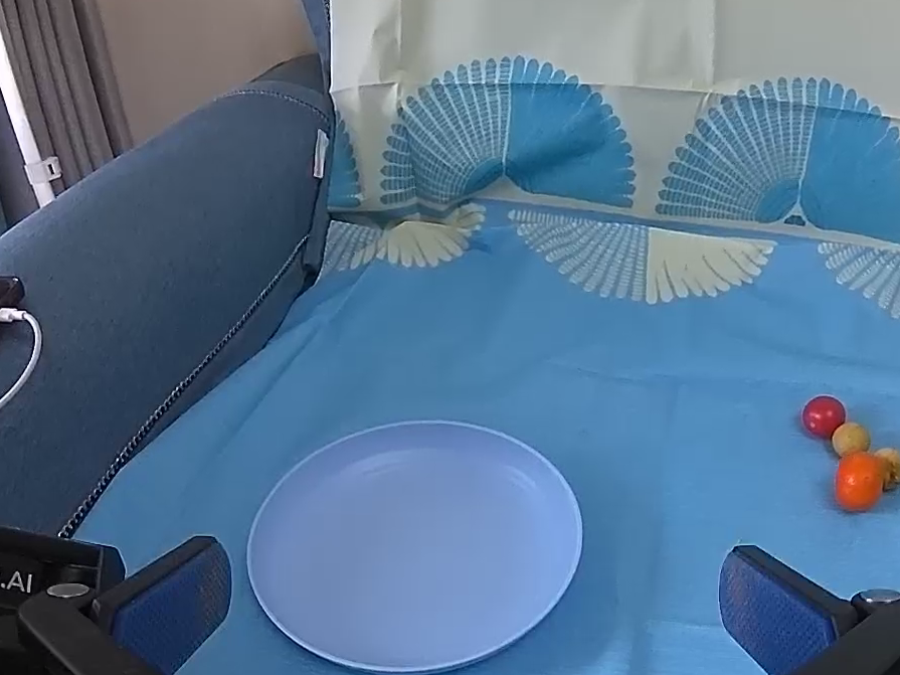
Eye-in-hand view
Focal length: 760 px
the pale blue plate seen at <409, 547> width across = 0.19 metres
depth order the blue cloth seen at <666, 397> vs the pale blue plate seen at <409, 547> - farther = The blue cloth
